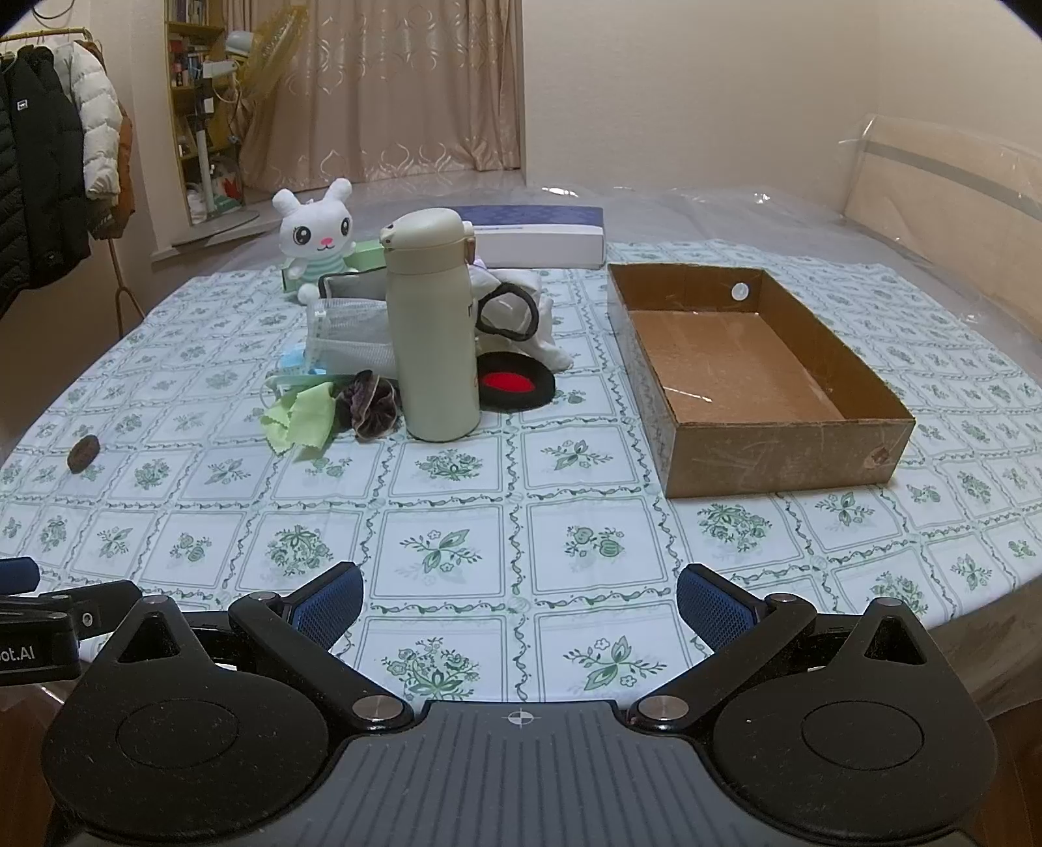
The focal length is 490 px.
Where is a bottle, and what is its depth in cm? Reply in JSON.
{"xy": [428, 248], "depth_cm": 31.3}
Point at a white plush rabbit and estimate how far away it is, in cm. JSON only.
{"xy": [316, 239], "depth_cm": 63.1}
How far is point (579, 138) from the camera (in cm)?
130.0
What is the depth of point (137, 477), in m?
0.368
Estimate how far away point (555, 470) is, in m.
0.364
